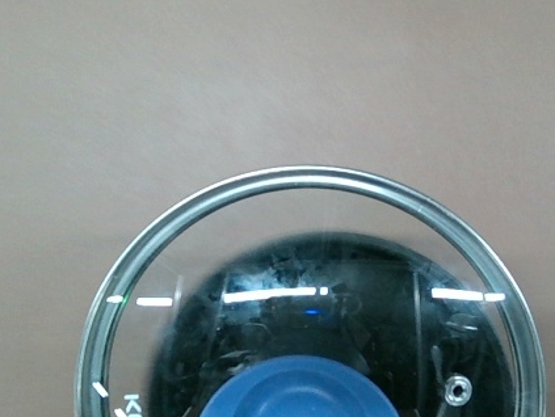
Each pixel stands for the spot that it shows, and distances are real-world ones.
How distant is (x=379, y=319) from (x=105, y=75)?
0.24 metres

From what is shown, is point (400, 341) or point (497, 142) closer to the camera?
point (400, 341)

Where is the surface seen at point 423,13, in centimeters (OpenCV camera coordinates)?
(9.0, -11.9, 31.0)

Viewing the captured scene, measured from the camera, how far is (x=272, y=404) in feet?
0.43

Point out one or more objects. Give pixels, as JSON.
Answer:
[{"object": "glass lid", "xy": [306, 188]}]

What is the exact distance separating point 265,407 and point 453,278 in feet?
0.29

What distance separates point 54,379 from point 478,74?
0.33 meters

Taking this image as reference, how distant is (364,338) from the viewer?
0.17 meters

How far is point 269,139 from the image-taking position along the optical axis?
319mm

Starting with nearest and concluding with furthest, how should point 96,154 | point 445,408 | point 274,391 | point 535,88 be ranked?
1. point 274,391
2. point 445,408
3. point 535,88
4. point 96,154

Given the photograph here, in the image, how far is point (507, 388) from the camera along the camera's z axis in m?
0.17

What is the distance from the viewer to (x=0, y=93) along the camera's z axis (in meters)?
0.34

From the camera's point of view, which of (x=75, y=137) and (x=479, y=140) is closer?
(x=479, y=140)

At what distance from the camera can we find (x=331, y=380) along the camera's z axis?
134 mm

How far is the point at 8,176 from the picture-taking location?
0.34 m

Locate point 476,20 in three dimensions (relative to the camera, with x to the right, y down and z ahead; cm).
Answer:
(12.3, -11.6, 30.7)

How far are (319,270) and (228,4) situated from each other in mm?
209

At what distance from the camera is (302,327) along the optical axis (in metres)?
0.18
